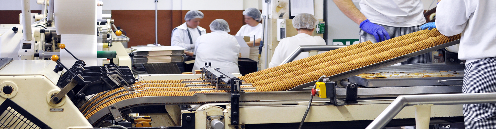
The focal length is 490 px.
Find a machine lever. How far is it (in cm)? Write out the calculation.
Position in the image: (68, 86)
Endpoints: (58, 102), (69, 69)
Apparent size = √((69 − 58)² + (102 − 69)²) = 35 px
Actual size ≈ 18.5 cm
Distance = focal length × actual size ÷ apparent size = 490 × 18.5 ÷ 35 = 259.0 cm
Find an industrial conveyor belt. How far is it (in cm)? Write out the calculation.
Position in the image: (278, 74)
Endpoints: (82, 110), (457, 38)
Apparent size = √((457 − 82)² + (110 − 38)²) = 382 px
Actual size ≈ 241.0 cm
Distance = focal length × actual size ÷ apparent size = 490 × 241.0 ÷ 382 = 309.1 cm
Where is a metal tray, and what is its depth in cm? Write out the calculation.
Position in the image: (412, 76)
Endpoints: (349, 80), (463, 73)
Apparent size = √((463 − 349)² + (80 − 73)²) = 114 px
Actual size ≈ 75.4 cm
Distance = focal length × actual size ÷ apparent size = 490 × 75.4 ÷ 114 = 324.1 cm
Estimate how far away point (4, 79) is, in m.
2.535
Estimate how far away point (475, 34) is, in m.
2.930
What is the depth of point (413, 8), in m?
4.159
